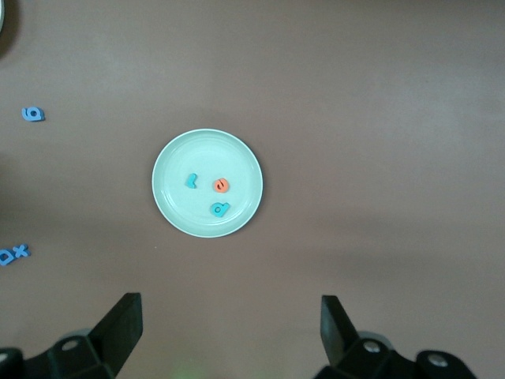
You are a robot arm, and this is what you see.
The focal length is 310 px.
Lining up the fingers on the blue plate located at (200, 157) means moving them 3 inches left and 3 inches up.
The camera sees the blue plate at a depth of 22 inches.
